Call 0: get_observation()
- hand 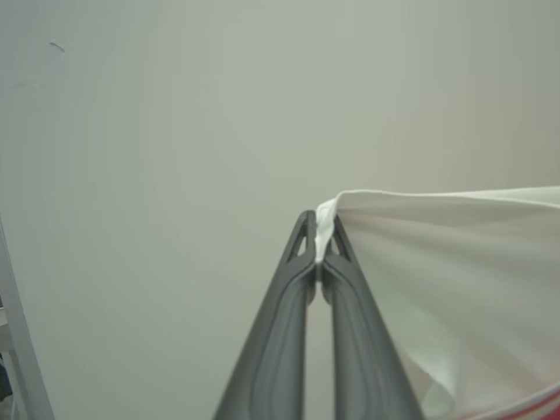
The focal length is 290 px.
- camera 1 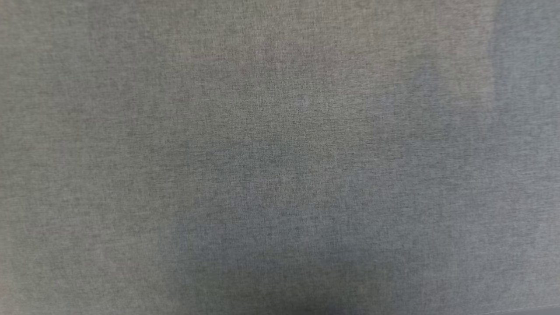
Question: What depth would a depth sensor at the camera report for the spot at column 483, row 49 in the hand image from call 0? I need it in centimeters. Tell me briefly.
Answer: Close to 37.1 cm.

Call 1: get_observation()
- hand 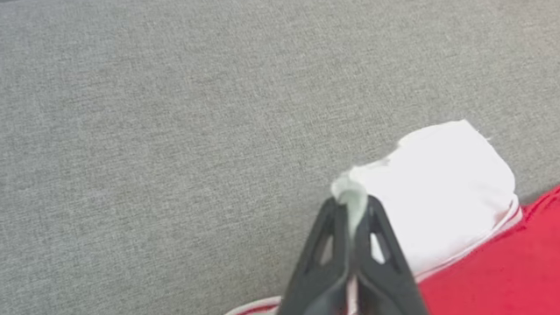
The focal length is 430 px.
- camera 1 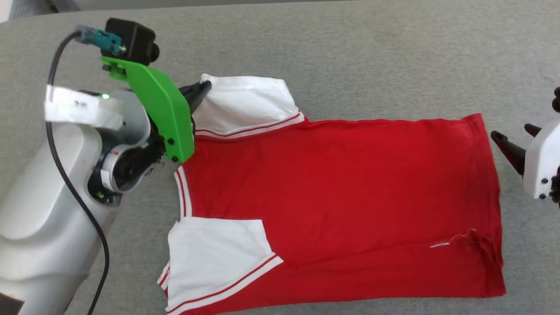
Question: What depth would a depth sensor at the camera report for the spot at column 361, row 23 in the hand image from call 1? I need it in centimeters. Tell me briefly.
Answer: Roughly 31.1 cm from the viewpoint.

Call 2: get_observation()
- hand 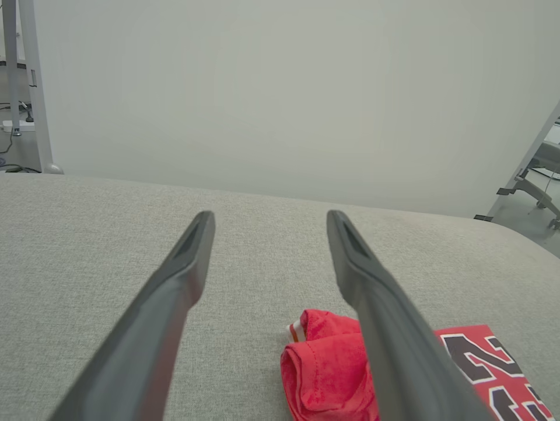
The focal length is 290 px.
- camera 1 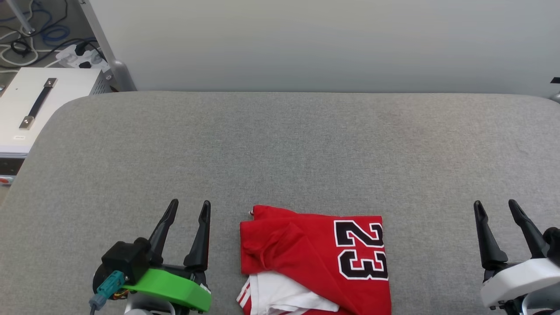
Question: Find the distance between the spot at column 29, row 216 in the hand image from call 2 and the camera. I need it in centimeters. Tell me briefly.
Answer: Maybe 30.2 cm.

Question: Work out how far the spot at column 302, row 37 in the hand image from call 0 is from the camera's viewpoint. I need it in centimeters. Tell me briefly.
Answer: About 36.5 cm.

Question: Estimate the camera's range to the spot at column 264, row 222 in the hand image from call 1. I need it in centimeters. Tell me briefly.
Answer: The depth is 23.5 cm.

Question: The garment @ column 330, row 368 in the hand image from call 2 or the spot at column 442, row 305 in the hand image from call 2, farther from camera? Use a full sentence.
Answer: The spot at column 442, row 305 in the hand image from call 2 is further away.

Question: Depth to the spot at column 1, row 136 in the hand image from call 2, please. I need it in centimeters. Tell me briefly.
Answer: 119.6 cm.

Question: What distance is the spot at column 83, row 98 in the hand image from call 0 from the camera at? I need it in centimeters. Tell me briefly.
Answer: Depth: 38.1 cm.

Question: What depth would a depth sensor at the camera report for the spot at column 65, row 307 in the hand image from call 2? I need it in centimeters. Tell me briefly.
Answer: Maybe 22.0 cm.

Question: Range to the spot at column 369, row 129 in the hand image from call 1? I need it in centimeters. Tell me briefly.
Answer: Close to 26.7 cm.

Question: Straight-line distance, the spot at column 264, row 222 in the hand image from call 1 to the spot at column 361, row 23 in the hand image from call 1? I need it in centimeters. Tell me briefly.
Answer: Around 16.8 cm.

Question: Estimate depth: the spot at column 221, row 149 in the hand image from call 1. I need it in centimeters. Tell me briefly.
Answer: I'd say 25.2 cm.

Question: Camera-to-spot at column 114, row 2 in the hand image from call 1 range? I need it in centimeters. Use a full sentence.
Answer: The spot at column 114, row 2 in the hand image from call 1 sits about 30.5 cm away.

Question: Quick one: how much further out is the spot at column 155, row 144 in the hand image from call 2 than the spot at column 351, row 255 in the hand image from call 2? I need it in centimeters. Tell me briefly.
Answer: Depth difference is 55.4 cm.

